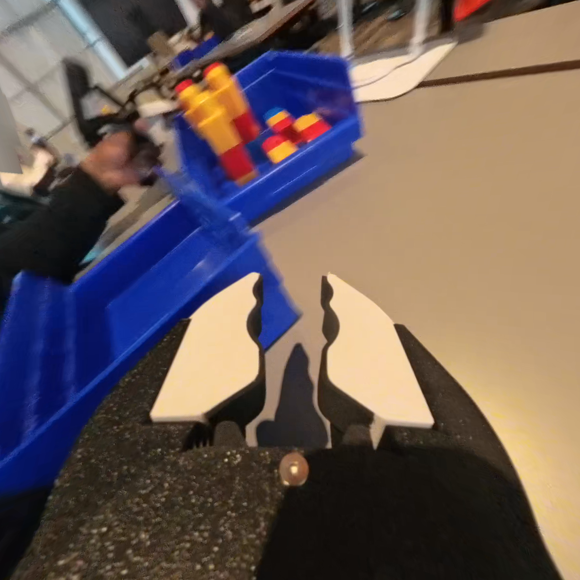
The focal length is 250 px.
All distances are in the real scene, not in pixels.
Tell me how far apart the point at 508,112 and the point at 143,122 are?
1.740ft

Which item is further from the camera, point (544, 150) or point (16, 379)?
point (544, 150)

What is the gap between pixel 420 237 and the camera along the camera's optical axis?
22.9 cm

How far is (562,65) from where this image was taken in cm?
27.8

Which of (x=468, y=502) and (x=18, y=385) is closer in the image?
(x=468, y=502)

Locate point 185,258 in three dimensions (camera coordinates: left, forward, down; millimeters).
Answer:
(151, 370, -47)

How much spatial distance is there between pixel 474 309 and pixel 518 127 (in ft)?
0.715

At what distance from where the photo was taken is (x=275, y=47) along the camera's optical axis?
7.638ft

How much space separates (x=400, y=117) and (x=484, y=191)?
19.6cm

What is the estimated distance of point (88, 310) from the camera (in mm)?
339

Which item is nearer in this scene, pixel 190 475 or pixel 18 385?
pixel 190 475

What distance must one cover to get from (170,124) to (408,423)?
0.626 meters

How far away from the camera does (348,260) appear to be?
247 mm

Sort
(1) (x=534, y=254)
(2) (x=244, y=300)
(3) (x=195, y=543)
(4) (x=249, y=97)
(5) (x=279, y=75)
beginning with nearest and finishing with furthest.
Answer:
(3) (x=195, y=543)
(2) (x=244, y=300)
(1) (x=534, y=254)
(5) (x=279, y=75)
(4) (x=249, y=97)

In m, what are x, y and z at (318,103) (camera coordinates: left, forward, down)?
(-0.042, 0.367, -0.269)

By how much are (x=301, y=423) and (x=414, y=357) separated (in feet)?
0.433

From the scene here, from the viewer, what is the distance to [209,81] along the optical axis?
1.198ft

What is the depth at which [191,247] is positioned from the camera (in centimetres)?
38.0

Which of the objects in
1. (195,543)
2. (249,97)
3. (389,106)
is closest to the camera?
(195,543)

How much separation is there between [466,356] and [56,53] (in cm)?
810.9

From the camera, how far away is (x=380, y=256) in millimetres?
235

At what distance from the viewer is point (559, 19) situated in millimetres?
328

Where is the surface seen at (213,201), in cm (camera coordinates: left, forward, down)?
(6.1, 20.6, -7.1)
